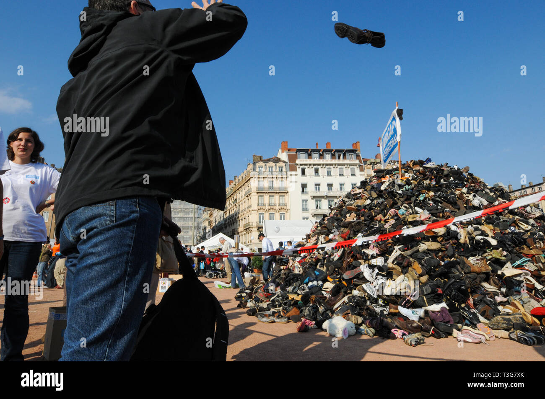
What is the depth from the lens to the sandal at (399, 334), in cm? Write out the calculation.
Opposite edges: (391, 329), (408, 334)
Physical size across the line of sight ≈ 25.2 cm
Size in the image = √((408 - 391)² + (334 - 329)²) = 18 px
Focal length ≈ 330 px
Distance = focal length · physical size / size in the image = 330 · 25.2 / 18 = 462.0 cm
